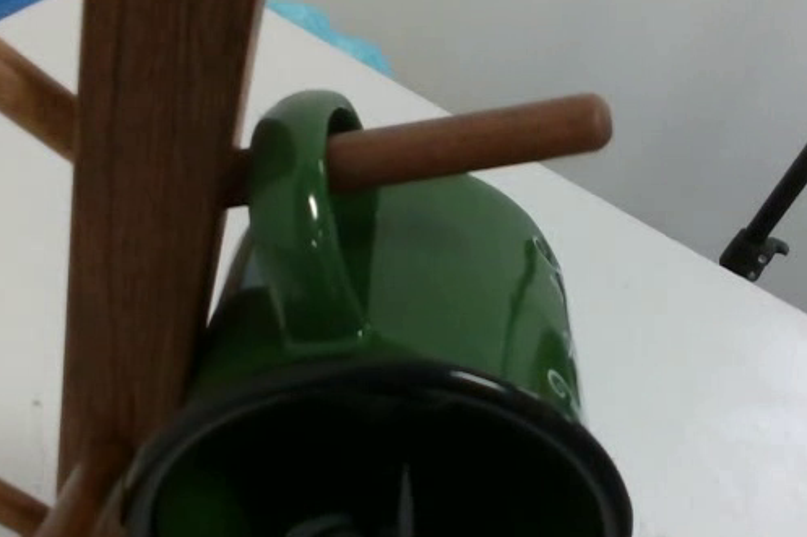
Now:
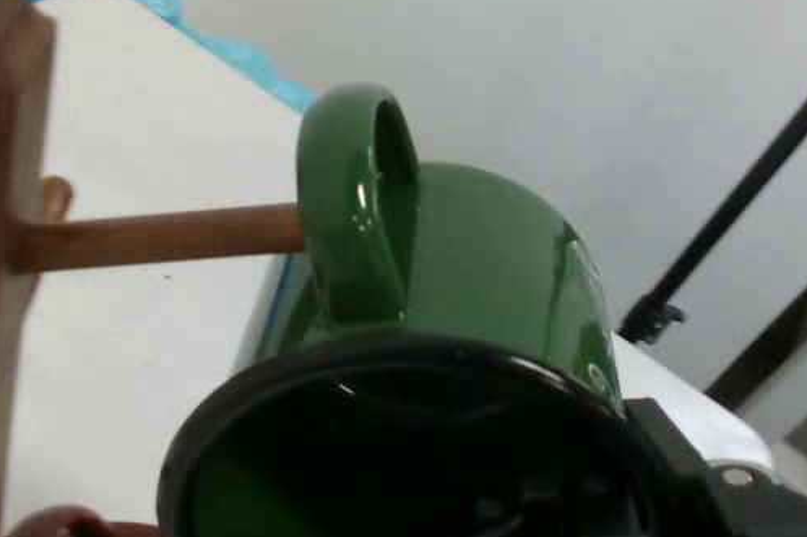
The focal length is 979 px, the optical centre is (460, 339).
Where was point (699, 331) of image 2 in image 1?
[794, 266]
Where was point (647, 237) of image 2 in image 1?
[732, 171]
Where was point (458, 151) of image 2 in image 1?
[525, 100]
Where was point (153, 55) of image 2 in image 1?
hidden
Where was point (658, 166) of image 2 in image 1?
[740, 93]
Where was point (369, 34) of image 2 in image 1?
out of view
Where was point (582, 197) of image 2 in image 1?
[659, 135]
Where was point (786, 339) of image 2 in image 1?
out of view
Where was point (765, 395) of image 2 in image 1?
out of view
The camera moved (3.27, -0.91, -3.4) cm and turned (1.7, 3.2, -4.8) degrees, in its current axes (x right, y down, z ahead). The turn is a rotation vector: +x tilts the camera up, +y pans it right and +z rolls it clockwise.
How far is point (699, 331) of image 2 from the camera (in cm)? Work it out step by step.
Same point in image 1: (794, 266)
Lens distortion: small
With the camera's turn undone = (794, 266) rotated by (-1.7, -3.2, 4.8) degrees = (737, 322)
Shift in x = 737 - 699 = 38 px
Pixels from centre = 737 - 460 = 277 px
Depth = (focal length * move right - pixels from centre * move ahead) / shift = (979 * 3.27 - 277 * (-3.4)) / 38 = (3201.33 - (-941.8)) / 38 = 4143.13 / 38 = 109.0 cm
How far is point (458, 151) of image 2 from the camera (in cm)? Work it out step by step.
Same point in image 1: (525, 100)
Lens distortion: small
With the camera's turn undone = (525, 100) rotated by (-1.7, -3.2, 4.8) degrees = (488, 135)
Shift in x = 488 - 458 = 30 px
Pixels from centre = 488 - 460 = 28 px
Depth = (focal length * move right - pixels from centre * move ahead) / shift = (979 * 3.27 - 28 * (-3.4)) / 30 = (3201.33 - (-95.2)) / 30 = 3296.53 / 30 = 109.9 cm
